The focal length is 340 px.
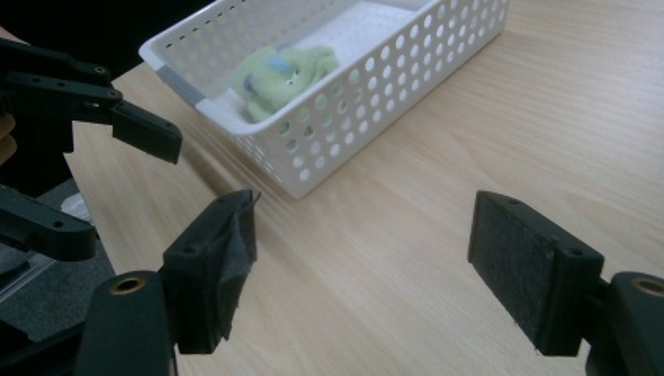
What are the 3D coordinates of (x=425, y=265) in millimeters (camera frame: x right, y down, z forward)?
(57, 47, 207)

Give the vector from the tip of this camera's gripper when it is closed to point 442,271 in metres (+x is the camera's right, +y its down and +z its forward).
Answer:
(0.057, 0.043, 0.090)

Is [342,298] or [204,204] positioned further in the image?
[204,204]

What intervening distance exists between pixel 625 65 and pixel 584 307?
28.7 centimetres

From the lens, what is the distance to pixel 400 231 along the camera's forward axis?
0.738 feet

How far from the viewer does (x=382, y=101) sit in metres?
0.256

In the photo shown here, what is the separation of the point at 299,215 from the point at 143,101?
11.67 inches

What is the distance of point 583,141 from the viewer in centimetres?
23.0

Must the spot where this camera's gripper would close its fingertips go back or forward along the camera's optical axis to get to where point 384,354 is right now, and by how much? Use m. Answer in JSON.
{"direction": "forward", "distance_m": 0.071}

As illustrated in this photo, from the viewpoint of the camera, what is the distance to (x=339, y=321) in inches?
7.86

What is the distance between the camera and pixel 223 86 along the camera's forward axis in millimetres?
377

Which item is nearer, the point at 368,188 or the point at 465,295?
the point at 465,295

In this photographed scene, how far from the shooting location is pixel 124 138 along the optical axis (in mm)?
197

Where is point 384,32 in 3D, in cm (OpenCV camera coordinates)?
(5.9, -17.2, 37.5)

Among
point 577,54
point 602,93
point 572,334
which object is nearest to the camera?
point 572,334

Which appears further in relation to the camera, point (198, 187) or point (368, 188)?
point (198, 187)

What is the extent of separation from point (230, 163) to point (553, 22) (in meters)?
0.324

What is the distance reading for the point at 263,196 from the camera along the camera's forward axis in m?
0.274

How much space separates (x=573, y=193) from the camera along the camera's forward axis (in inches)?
8.28

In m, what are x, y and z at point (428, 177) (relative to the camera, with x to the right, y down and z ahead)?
(0.070, -0.007, 0.245)

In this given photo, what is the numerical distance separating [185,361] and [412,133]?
0.226m

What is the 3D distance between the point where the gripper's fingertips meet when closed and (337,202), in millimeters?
140

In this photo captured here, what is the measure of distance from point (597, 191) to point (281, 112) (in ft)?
0.649

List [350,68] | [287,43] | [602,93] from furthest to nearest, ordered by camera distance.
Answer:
1. [287,43]
2. [602,93]
3. [350,68]

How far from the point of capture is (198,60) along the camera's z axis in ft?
1.141

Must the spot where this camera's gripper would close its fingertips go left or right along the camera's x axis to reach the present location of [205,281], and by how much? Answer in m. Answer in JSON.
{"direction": "left", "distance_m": 0.033}

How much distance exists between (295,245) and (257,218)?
0.139ft
